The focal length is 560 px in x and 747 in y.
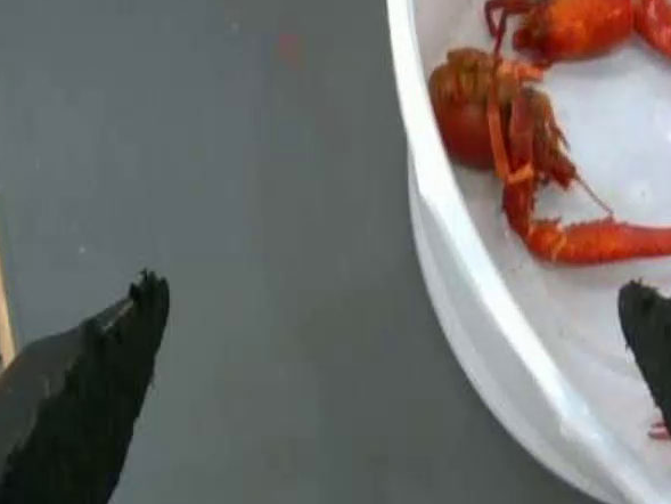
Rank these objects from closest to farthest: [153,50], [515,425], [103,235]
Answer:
[515,425] < [103,235] < [153,50]

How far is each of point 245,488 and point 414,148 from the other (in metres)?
0.116

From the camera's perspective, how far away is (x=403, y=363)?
0.682ft

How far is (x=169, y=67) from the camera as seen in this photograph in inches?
9.51

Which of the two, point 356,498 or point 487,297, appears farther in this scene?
point 356,498

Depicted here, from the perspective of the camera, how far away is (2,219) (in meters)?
0.217

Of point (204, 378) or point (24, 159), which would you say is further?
point (24, 159)

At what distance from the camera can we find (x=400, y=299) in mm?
215

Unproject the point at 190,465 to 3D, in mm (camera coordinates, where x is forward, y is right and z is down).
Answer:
(194, -51, 57)

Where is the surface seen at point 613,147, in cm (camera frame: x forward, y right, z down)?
(23.4, 11.9, -3.3)

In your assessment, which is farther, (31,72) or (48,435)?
(31,72)

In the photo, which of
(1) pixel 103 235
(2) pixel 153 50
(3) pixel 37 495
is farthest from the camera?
(2) pixel 153 50

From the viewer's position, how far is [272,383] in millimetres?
204

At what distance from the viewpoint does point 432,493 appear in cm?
19.5

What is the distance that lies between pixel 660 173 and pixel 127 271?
0.222 m

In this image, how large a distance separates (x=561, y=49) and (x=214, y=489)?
19.0 cm

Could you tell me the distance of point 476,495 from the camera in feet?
0.640

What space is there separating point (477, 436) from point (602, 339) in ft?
0.188

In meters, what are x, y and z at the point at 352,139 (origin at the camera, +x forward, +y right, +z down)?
(0.235, 0.007, -0.035)

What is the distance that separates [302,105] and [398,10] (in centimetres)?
10.9

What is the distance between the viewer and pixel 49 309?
0.684 feet

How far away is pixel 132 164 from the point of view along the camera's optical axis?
8.98 inches

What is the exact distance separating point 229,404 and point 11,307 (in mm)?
86
